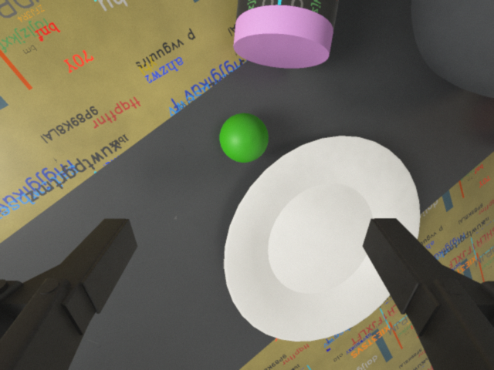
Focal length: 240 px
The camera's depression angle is 70 degrees.
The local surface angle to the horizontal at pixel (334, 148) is 19 degrees.
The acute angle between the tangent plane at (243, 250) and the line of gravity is 71 degrees.
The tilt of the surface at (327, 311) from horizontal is 19 degrees.
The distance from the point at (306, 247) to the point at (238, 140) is 14.7 cm.
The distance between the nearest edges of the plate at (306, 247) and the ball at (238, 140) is 1.4 cm.
